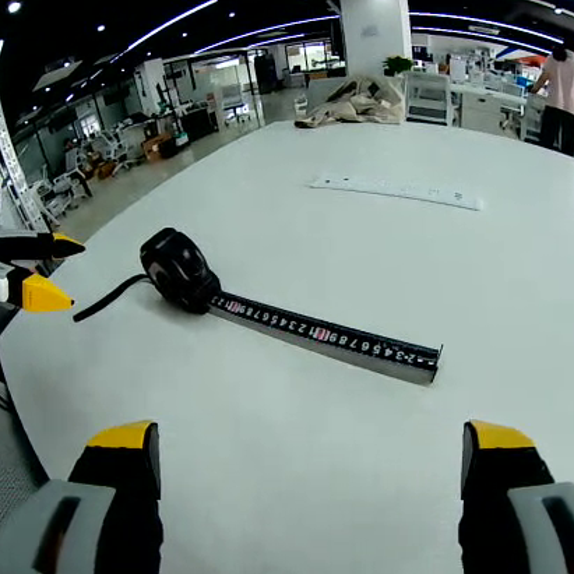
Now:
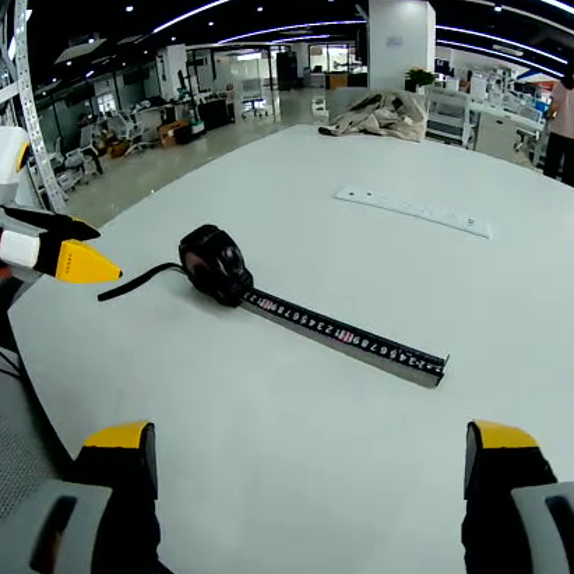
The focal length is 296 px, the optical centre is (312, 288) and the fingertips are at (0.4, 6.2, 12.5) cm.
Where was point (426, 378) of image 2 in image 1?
[418, 374]
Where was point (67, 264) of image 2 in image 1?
[29, 299]
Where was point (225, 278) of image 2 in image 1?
[186, 283]
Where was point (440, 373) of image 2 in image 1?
[434, 367]
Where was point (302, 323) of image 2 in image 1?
[272, 324]
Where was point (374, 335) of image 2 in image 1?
[353, 330]
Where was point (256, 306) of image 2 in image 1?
[224, 310]
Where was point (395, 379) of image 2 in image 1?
[383, 377]
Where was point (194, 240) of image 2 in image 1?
[152, 246]
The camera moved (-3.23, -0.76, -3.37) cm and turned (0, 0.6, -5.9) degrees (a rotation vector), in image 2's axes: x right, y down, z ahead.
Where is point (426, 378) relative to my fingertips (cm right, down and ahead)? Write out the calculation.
Match in image 1: (418, 374)
Lens distortion: too large to triangulate
Depth ≈ 25.3 cm
Right of the camera ≈ 10.7 cm
Down from the camera ≈ 8.5 cm
From the fingertips = (right, down, depth) − fingertips = (10.7, 8.5, 25.3) − (0.4, 6.2, 12.5) = (10.3, 2.3, 12.8) cm
Between the fingers? no
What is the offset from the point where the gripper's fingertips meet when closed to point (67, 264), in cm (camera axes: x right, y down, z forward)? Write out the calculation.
Match in image 1: (29, 299)
Lens distortion: too large to triangulate
Depth ≈ 16.6 cm
Right of the camera ≈ -18.4 cm
Down from the camera ≈ -1.8 cm
From the fingertips = (right, down, depth) − fingertips = (-18.4, -1.8, 16.6) − (0.4, 6.2, 12.5) = (-18.8, -8.0, 4.1) cm
Between the fingers? no
